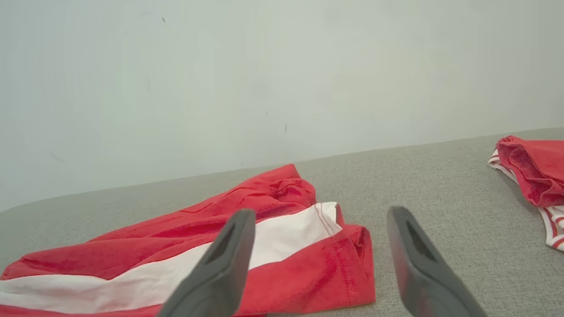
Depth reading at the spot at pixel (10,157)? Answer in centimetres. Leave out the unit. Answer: 87.8
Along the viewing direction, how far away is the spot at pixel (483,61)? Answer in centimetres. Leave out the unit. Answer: 53.8
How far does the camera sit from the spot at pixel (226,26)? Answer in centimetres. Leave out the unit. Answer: 62.4
